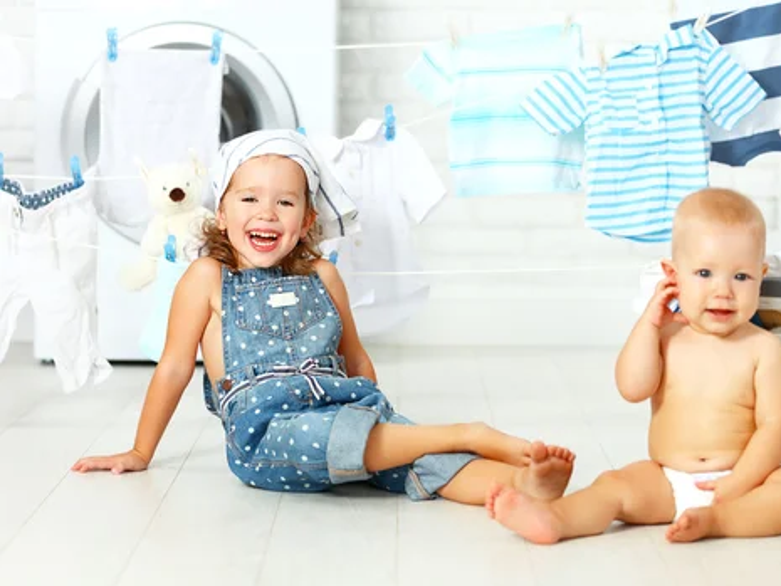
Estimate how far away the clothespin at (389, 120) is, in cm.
292.0
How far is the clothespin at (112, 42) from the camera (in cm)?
273.6
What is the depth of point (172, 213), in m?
2.846
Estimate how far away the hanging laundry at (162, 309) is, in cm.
277.9
